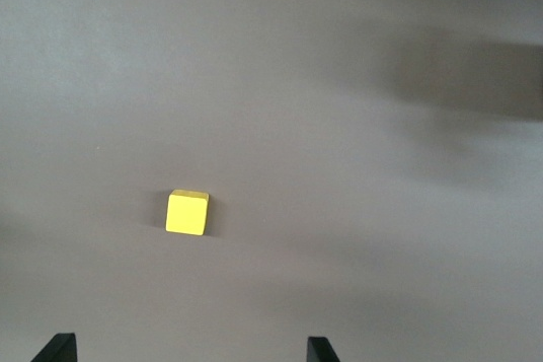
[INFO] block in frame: Y
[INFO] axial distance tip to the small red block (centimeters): no small red block in view
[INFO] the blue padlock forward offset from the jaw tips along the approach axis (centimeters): not in the image
